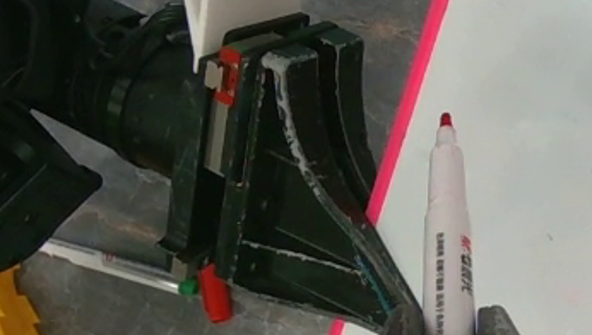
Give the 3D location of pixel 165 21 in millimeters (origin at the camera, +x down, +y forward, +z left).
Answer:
(-53, 295, 45)

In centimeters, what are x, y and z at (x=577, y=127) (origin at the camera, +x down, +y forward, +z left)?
(-1.3, 21.0, -8.3)

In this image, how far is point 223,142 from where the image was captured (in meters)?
0.27

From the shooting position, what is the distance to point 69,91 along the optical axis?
12.09 inches

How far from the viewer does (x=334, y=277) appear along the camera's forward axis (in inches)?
11.33

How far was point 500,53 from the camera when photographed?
218 mm

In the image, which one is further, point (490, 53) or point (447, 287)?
point (490, 53)

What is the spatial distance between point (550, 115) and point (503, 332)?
11.3cm

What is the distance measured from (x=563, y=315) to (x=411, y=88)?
92 millimetres

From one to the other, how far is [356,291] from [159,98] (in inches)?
3.98

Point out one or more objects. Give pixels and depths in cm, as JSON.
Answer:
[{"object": "white marker", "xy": [447, 235], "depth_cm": 14.1}]

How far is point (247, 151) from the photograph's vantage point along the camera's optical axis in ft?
0.88

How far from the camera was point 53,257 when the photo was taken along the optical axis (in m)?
0.45

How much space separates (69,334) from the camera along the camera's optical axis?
431mm

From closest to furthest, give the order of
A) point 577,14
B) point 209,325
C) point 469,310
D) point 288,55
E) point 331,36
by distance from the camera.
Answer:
point 469,310, point 577,14, point 288,55, point 331,36, point 209,325

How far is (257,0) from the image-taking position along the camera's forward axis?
0.871 feet

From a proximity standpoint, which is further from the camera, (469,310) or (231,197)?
(231,197)

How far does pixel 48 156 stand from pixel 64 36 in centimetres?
5.5
